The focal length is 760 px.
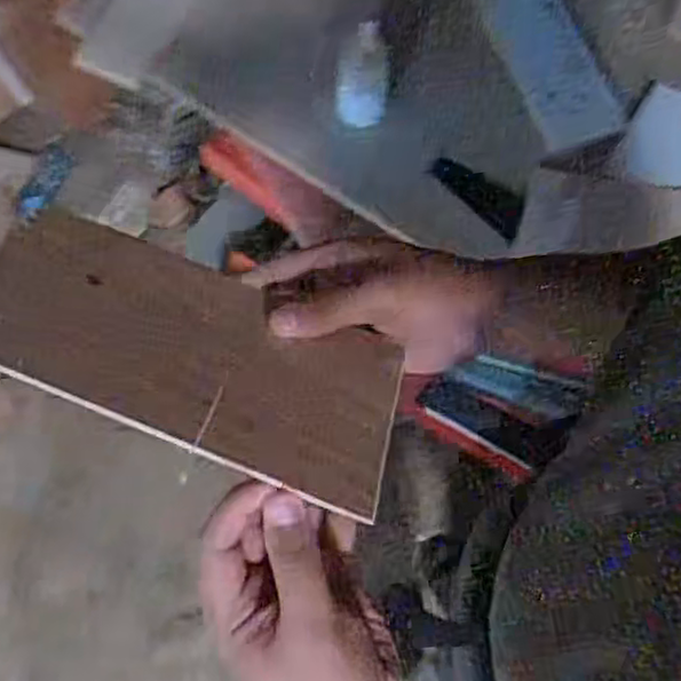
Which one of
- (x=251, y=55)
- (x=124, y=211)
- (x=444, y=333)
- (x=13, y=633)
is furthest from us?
(x=124, y=211)

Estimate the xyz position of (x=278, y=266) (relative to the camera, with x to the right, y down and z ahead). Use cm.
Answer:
(-3.4, -4.2, 42.1)

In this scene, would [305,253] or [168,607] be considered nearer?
[305,253]

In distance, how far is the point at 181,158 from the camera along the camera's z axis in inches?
61.88

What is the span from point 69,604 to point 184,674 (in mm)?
262

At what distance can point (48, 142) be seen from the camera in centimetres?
179.5

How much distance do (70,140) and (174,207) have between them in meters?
0.370

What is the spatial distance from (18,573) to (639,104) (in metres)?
1.349

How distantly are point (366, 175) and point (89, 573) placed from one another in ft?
3.278

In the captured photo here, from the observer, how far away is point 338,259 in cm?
42.1

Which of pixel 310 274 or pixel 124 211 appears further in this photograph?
pixel 124 211

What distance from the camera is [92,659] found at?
144.4cm

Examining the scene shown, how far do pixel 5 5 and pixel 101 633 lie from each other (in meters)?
1.207

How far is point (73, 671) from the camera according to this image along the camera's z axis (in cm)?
143.2

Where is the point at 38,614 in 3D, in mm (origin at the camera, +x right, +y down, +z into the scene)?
(-582, 526, 1459)

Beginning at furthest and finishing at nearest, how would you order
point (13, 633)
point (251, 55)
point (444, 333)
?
point (13, 633), point (251, 55), point (444, 333)

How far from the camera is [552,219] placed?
0.967 m

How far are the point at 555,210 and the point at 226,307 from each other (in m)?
0.747

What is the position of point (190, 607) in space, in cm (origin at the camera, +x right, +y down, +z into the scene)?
(-29.1, 51.5, 147.7)

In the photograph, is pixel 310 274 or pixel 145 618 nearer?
pixel 310 274

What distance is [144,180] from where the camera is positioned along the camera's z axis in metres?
1.609

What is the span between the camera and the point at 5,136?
1.753m

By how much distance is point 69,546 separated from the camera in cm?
149.2
